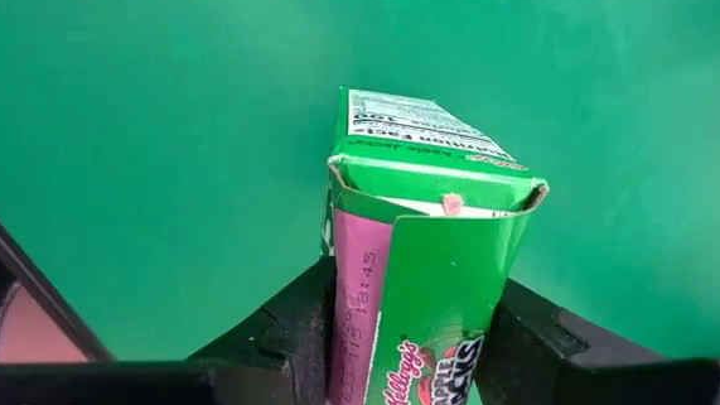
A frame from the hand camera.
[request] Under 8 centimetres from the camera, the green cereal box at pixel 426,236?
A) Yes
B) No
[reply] A
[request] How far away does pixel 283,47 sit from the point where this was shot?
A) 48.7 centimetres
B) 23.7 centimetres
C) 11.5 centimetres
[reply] B
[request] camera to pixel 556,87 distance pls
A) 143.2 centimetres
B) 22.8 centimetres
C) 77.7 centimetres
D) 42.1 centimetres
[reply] B
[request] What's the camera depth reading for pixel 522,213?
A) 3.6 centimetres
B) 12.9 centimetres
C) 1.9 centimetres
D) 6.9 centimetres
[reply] D
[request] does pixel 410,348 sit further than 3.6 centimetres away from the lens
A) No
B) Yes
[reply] B
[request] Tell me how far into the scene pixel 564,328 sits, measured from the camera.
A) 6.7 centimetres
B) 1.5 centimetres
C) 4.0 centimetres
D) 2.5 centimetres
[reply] A
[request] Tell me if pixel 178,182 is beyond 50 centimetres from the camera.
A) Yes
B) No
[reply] B
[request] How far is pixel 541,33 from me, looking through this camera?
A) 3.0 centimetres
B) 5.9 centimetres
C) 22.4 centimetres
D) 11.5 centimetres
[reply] C
